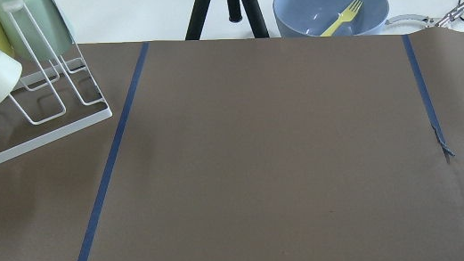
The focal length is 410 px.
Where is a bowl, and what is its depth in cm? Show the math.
Location: (309, 4)
Opposite edges: (273, 7), (387, 3)
Span in the image = √((387 − 273)² + (7 − 3)²) = 114 px
Actual span ≈ 19.3 cm
Distance = focal length × actual span / span in the image = 410 × 19.3 / 114 = 69.4 cm
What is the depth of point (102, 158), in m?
0.503
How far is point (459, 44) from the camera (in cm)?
61.6
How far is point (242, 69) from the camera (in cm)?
59.5
